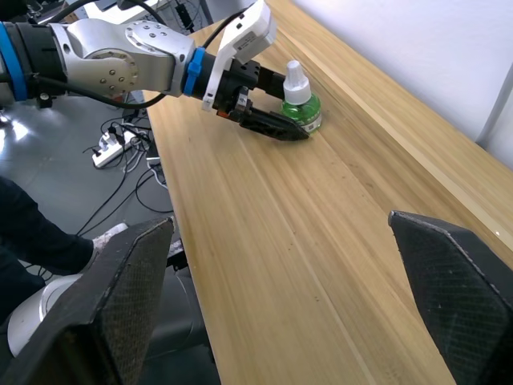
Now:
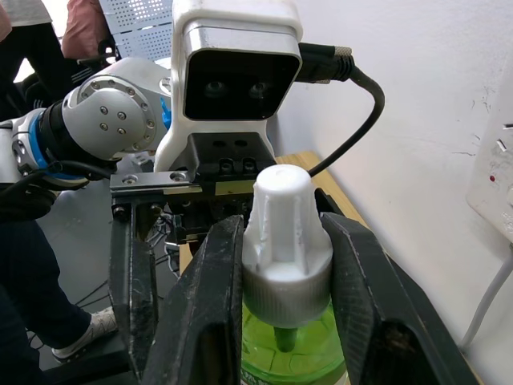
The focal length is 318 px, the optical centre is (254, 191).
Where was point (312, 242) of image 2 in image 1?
moved
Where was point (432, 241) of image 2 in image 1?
[440, 28]
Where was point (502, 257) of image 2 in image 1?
out of view
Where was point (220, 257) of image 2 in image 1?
on the gripper
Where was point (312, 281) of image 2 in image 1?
moved
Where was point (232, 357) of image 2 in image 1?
on the gripper
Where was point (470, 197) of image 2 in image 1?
out of view
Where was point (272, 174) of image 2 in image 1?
moved
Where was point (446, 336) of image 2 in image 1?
on the gripper
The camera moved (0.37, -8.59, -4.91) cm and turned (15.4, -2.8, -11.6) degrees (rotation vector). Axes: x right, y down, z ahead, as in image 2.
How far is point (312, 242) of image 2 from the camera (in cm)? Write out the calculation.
Same point in image 1: it moved, so can't triangulate
Depth by eye ≈ 8.1 cm
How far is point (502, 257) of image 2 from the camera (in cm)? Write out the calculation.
Same point in image 1: out of view, so can't triangulate
Depth by eye ≈ 25.3 cm
